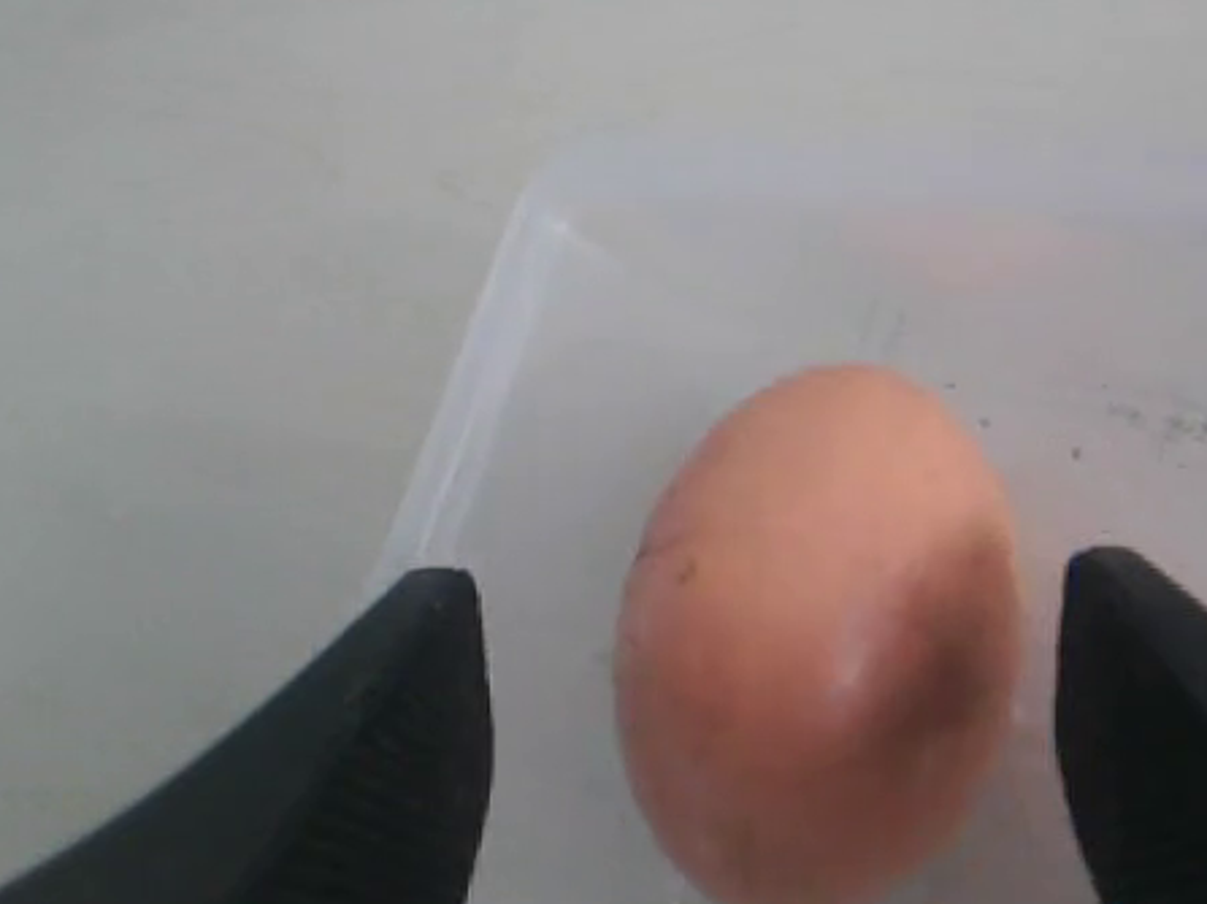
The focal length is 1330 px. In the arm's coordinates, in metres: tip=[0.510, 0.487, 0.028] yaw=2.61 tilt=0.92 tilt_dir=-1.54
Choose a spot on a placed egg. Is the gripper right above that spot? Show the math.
Placed egg: pixel (824, 621)
Going straight down, the gripper lands at: (783, 664)
Offset right in the image ≈ 0.004 m
Offset up in the image ≈ 0.003 m
Image right, in the arm's axes = (cos(yaw), sin(yaw)) = (cos(2.61), sin(2.61)) = (-0.862, 0.507)
Image up, in the arm's axes = (-sin(yaw), cos(yaw)) = (-0.507, -0.862)
Move = offset right · image right + offset up · image up = 0.004 · (-0.862, 0.507) + 0.003 · (-0.507, -0.862) = (-0.005, -0.001) m
New position = tip + move = (0.510, 0.487) + (-0.005, -0.001) = (0.505, 0.486) m
Length of the move = √((-0.005)² + (-0.001)²) = 0.005 m
Lined up (within 0.02 m)? 0.005 < 0.02, so yes
